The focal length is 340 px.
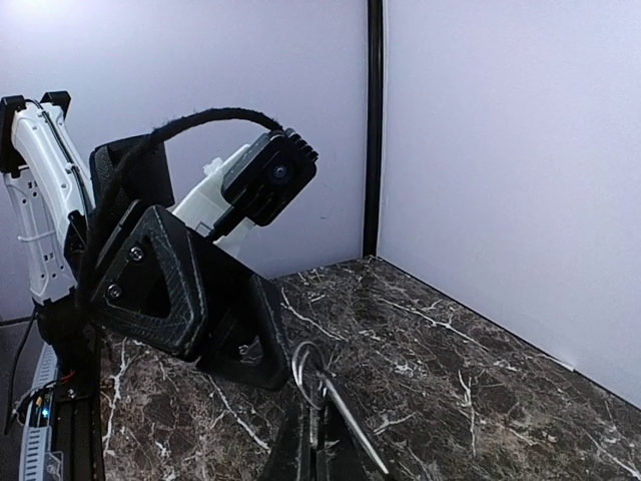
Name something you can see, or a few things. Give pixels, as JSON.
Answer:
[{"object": "slim silvery key", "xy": [351, 416]}, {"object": "keyring", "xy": [303, 363]}]

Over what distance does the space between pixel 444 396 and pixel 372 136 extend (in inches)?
26.30

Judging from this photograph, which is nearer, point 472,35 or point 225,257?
point 225,257

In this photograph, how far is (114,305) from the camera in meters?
0.14

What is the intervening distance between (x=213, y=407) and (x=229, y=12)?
29.47 inches

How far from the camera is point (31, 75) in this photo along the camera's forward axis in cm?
45.6

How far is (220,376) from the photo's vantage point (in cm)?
16.3

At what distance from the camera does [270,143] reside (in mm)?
178

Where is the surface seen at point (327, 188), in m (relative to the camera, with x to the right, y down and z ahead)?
(0.041, -0.135, 0.878)

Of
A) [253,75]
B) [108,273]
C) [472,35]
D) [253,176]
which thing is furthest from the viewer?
[253,75]

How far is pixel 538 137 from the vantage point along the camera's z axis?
50.1 centimetres

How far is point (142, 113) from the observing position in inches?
23.67

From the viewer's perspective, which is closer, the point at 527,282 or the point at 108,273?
the point at 108,273

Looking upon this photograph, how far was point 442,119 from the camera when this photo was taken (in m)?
0.69

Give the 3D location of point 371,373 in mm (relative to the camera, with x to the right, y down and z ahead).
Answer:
(94, 206, 505)

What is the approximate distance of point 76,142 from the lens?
0.55 meters

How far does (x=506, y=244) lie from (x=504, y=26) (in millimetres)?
427

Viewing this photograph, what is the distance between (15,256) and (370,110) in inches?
36.95
